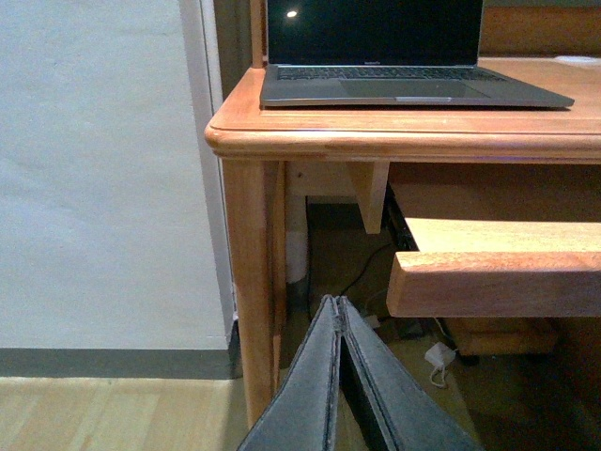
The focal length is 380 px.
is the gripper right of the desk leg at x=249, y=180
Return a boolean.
true
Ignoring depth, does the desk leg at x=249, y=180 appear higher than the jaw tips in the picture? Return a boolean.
true
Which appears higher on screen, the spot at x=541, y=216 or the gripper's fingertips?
the spot at x=541, y=216
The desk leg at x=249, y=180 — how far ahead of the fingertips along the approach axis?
about 9 in
